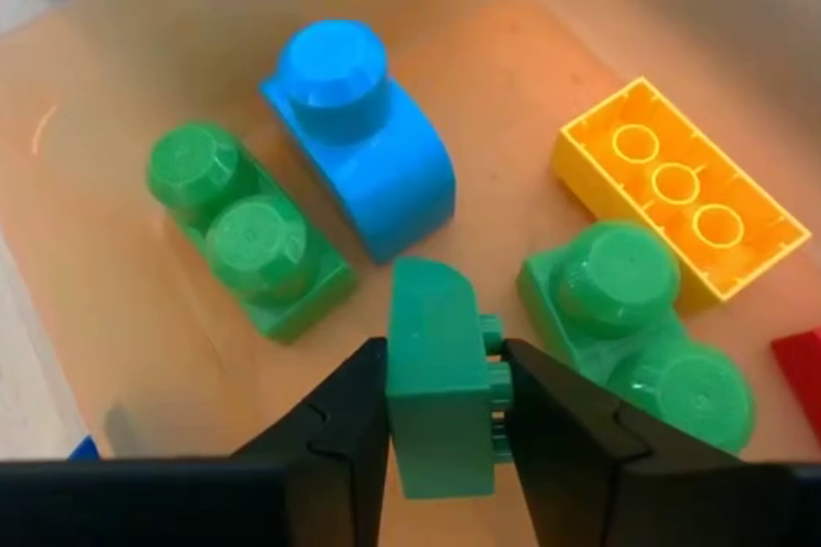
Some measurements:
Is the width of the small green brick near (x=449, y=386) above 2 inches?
No.

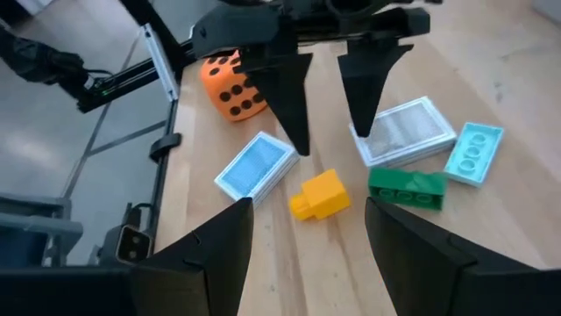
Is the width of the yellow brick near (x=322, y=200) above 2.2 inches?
No.

